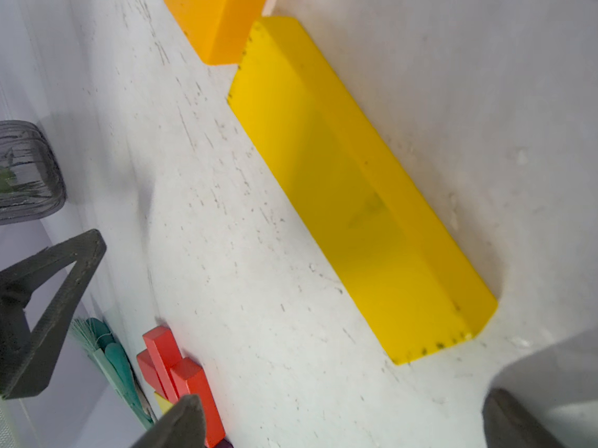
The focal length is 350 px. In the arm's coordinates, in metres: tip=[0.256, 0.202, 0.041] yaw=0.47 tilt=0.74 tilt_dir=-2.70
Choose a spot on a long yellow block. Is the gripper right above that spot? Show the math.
Long yellow block: pixel (423, 299)
Where the gripper would land: (403, 349)
Error right in the picture ≈ 0.011 m
Error up in the picture ≈ 0.033 m
Picture right, in the arm's axes = (cos(yaw), sin(yaw)) = (cos(0.47), sin(0.47)) = (0.892, 0.453)
Picture up, in the arm's axes = (-sin(yaw), cos(yaw)) = (-0.453, 0.892)
Move = error right × picture right + error up × picture up = 0.011 × (0.892, 0.453) + 0.033 × (-0.453, 0.892) = (-0.005, 0.034) m
Goal = tip + move = (0.256, 0.202) + (-0.005, 0.034) = (0.251, 0.236) m
Distance to move = √((-0.005)² + 0.034²) = 0.034 m
Lined up (within 0.02 m)? 0.034 ≥ 0.02, so no
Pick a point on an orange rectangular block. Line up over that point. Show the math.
Orange rectangular block: pixel (165, 353)
Where the gripper would land: (403, 349)
Error right in the picture ≈ -0.205 m
Error up in the picture ≈ -0.134 m
Picture right, in the arm's axes = (cos(yaw), sin(yaw)) = (cos(0.47), sin(0.47)) = (0.892, 0.453)
Picture up, in the arm's axes = (-sin(yaw), cos(yaw)) = (-0.453, 0.892)
Move = error right × picture right + error up × picture up = -0.205 × (0.892, 0.453) + (-0.134) × (-0.453, 0.892) = (-0.122, -0.212) m
Goal = tip + move = (0.256, 0.202) + (-0.122, -0.212) = (0.134, -0.010) m
Distance to move = √((-0.122)² + (-0.212)²) = 0.245 m
Lined up to begin with (within 0.02 m)? 0.245 ≥ 0.02, so no
